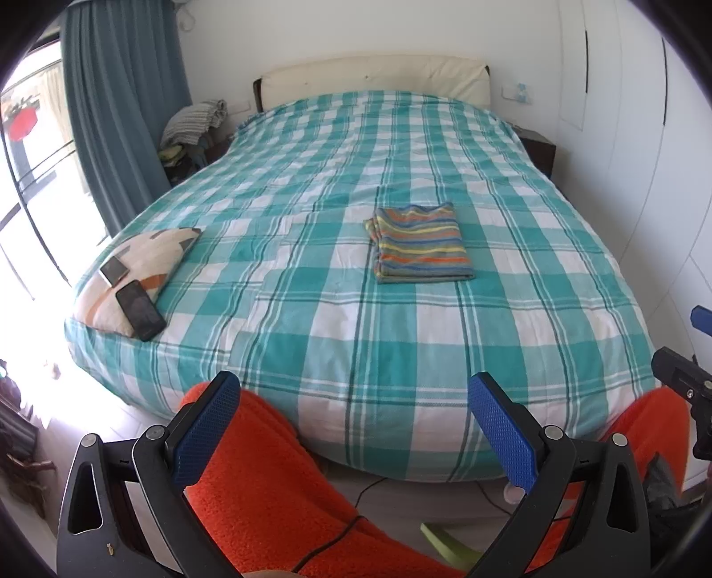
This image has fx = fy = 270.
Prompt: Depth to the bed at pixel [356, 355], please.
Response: The depth is 16.0 inches.

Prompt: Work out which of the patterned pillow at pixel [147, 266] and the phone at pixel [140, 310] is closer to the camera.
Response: The phone is nearer the lens.

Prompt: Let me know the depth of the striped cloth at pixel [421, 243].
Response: Looks like 22.1 inches.

